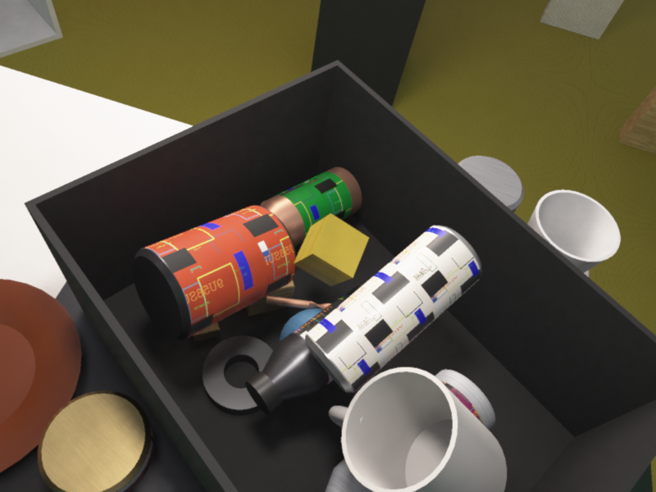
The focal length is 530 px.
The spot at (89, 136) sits 25.1 inches from the camera.
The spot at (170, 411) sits 12.4 inches from the camera.
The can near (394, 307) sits 14.4 inches from the camera.
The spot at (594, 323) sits 16.7 inches from the camera.
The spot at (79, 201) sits 15.9 inches from the camera.
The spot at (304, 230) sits 20.1 inches from the camera.
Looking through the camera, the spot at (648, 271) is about 66.7 inches away.
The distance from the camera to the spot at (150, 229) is 19.4 inches.
